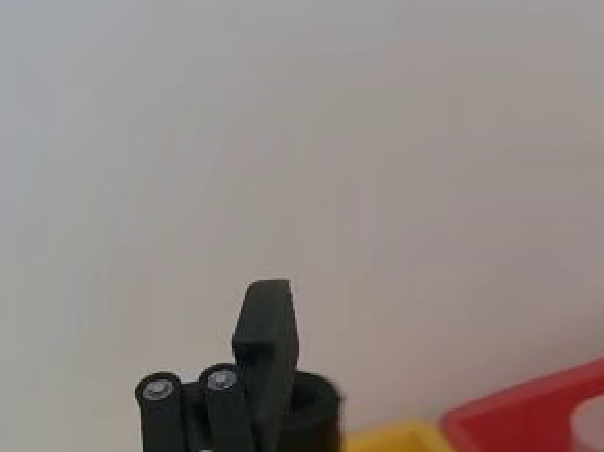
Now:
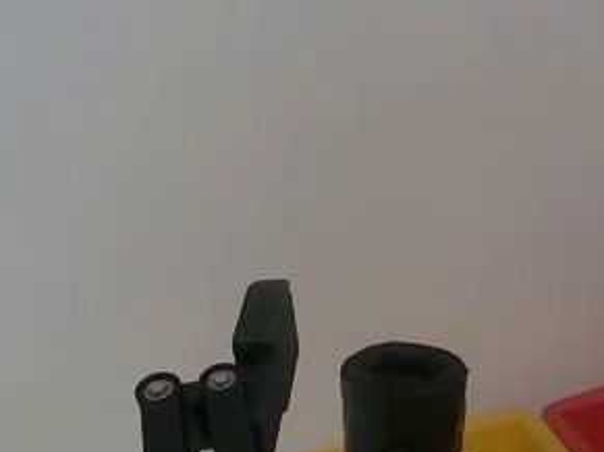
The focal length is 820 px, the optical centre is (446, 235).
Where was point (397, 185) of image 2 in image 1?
[273, 186]
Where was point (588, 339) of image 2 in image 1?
[485, 338]
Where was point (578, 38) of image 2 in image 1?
[464, 25]
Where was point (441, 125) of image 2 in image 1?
[319, 120]
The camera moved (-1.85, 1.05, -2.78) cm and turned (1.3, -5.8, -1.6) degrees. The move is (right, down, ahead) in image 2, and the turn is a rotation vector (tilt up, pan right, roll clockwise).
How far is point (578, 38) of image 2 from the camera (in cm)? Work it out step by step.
Same point in image 1: (464, 25)
Lens distortion: small
Corrected for the turn = (464, 25) rotated by (-1.3, 5.8, 1.6) degrees = (553, 45)
Parallax in x = 553 − 578 = -25 px
Pixels from centre = 553 − 446 = 107 px
Depth = (focal length × move right − pixels from centre × move ahead) ÷ parallax = (820 × (-1.85) − 107 × (-2.78)) ÷ (-25) = (-1517 − (-297.46)) ÷ (-25) = -1219.54 ÷ (-25) = 48.8 cm
